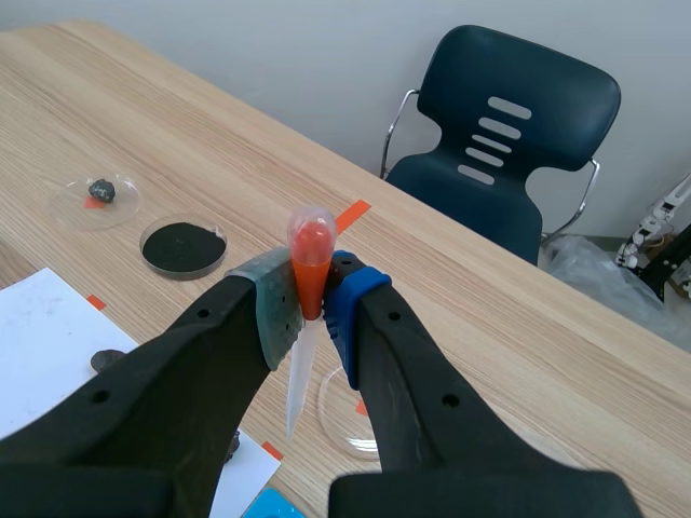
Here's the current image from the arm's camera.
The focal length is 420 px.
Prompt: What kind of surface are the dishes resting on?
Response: They are on a light wood-grain table.

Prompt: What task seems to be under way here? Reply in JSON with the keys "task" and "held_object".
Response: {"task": "handling a dropper of coloured liquid, perhaps to move or dispense it", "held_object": "dropper with orange-red liquid"}

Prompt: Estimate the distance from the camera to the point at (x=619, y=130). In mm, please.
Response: 1295 millimeters.

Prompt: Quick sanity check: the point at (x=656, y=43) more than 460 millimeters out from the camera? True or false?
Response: True

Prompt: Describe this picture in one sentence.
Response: A black gripper holds a clear dropper with orange-red liquid in it above a wooden table with round clear dishes, dark lumps and white paper, with a dark chair behind.

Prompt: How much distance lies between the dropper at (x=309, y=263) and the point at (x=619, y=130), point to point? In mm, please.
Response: About 1513 millimeters.

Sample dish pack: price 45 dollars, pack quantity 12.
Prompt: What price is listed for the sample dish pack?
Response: 45 dollars

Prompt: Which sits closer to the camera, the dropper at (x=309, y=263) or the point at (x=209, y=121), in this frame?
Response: The dropper at (x=309, y=263) is closer.

